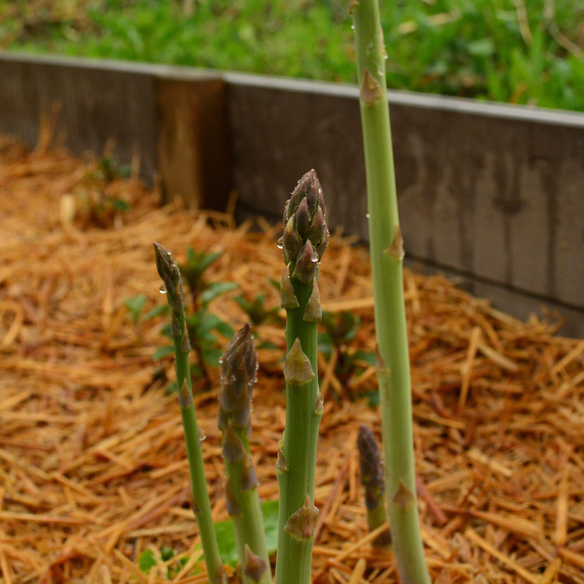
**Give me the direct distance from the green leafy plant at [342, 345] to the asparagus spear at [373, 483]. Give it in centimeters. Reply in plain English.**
The estimated distance from the asparagus spear at [373, 483] to the green leafy plant at [342, 345] is 20.5cm.

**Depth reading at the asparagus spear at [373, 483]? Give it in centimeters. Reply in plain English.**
The z-distance from the camera to the asparagus spear at [373, 483] is 46.9cm.

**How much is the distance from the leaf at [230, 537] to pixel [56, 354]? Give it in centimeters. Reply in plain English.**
Straight-line distance, the leaf at [230, 537] to pixel [56, 354]: 27.5cm.

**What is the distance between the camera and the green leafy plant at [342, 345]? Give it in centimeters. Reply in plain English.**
The camera's distance to the green leafy plant at [342, 345] comes out to 66.8cm.

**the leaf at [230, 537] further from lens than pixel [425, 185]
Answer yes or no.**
no

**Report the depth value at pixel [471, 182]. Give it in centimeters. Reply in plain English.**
The camera's distance to pixel [471, 182] comes out to 68.6cm.

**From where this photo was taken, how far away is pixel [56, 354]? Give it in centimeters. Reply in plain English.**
The camera depth at pixel [56, 354] is 70.3cm.

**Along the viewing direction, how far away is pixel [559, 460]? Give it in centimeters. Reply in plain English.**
The estimated depth of pixel [559, 460] from the camera is 55.5cm.

